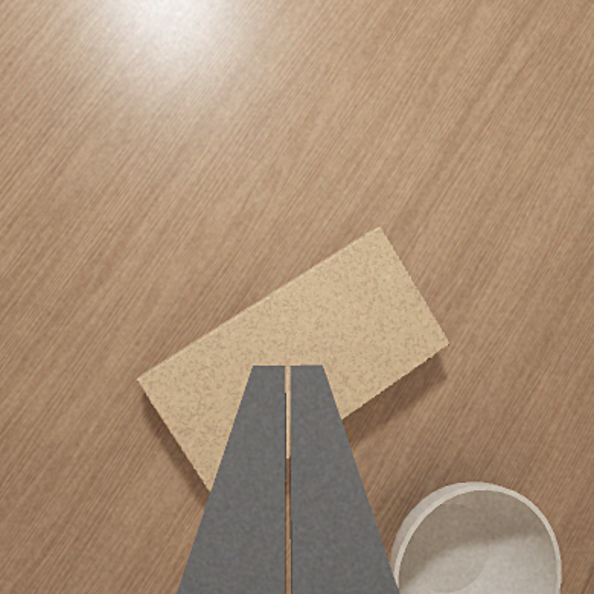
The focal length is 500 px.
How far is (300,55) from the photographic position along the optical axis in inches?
12.48

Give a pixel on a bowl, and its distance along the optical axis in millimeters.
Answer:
[475, 576], 328 millimeters

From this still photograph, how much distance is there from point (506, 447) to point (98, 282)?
0.29 metres

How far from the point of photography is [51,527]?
286mm

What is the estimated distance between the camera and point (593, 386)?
35.1 centimetres

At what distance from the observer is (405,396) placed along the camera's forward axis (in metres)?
0.33

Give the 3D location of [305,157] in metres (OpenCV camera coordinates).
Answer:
(0.005, -0.090, 0.316)

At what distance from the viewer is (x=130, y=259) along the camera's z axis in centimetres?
29.6

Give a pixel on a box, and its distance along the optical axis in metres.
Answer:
(299,325), 0.290 metres

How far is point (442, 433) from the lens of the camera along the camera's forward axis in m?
0.33

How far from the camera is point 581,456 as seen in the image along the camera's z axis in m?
0.35

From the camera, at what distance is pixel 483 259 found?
0.34 m

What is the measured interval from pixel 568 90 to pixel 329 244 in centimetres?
21.2

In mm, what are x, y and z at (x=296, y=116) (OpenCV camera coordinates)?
(0, -116, 316)
